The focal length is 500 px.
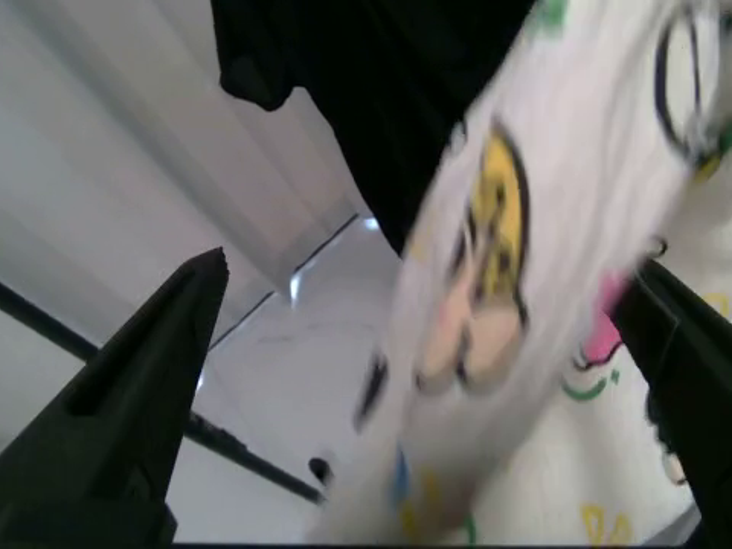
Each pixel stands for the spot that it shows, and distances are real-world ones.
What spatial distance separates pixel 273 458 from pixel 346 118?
3.065 feet

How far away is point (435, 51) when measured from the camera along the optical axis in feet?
1.974

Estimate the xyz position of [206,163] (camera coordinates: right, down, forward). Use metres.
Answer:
(-0.436, -0.304, 1.370)

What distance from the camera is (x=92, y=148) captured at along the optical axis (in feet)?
3.855

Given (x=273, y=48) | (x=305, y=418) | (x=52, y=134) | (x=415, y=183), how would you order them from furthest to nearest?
(x=305, y=418), (x=52, y=134), (x=415, y=183), (x=273, y=48)

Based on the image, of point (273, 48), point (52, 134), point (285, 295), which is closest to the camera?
point (273, 48)

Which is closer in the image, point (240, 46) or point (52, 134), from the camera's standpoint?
point (240, 46)

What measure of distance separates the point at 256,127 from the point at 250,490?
98.5 centimetres

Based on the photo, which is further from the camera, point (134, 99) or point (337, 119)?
point (134, 99)

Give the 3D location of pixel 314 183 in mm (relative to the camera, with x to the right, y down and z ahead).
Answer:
(-164, -296, 1628)

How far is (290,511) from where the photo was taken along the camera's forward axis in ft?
3.936

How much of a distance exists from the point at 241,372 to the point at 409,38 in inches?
46.80

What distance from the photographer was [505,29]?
561 mm

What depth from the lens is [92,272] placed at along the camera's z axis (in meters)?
1.315

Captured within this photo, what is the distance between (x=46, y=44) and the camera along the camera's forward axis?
3.360 feet

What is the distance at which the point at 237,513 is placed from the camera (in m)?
1.252

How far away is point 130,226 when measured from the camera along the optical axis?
4.346ft

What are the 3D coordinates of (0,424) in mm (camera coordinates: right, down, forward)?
(-998, 411, 1355)

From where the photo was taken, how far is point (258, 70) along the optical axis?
28.11 inches

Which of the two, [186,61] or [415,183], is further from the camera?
[186,61]

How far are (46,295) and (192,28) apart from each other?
0.750 m

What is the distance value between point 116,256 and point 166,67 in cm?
51.2

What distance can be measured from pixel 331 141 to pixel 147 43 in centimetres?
59.4
